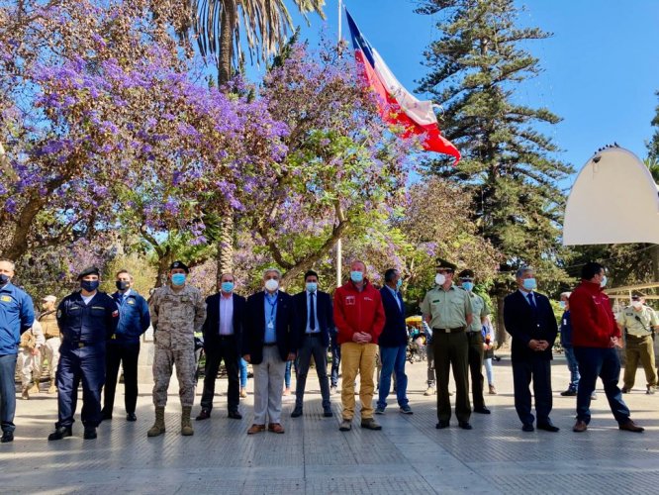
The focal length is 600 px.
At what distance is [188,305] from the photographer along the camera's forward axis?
23.1 ft

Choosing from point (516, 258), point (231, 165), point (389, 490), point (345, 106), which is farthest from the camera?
point (516, 258)

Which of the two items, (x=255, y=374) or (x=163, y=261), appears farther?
(x=163, y=261)

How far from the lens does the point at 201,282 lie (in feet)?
103

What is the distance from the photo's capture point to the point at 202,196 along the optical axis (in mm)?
13359

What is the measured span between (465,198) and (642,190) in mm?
20907

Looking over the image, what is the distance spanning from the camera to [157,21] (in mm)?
10867

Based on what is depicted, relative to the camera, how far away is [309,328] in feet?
26.2

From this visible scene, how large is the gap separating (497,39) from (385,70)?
2182cm

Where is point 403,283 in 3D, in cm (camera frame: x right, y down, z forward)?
(333, 163, 2692)

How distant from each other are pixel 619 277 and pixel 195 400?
30200 mm

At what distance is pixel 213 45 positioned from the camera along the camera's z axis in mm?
16969

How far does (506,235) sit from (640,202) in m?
24.6

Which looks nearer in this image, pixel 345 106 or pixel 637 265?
pixel 345 106

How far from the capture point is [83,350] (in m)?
6.80

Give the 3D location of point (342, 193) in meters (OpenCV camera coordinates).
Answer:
(0.34, -1.36, 15.02)

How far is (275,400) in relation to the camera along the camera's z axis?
7.03 meters

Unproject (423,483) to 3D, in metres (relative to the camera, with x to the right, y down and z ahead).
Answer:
(0.72, 1.82, 4.59)

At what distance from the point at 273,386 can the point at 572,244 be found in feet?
23.4

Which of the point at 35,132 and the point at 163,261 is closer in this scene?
the point at 35,132

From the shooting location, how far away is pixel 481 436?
21.5 feet

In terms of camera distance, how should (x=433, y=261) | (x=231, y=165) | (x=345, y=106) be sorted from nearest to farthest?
1. (x=231, y=165)
2. (x=345, y=106)
3. (x=433, y=261)

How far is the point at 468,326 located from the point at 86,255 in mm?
16498
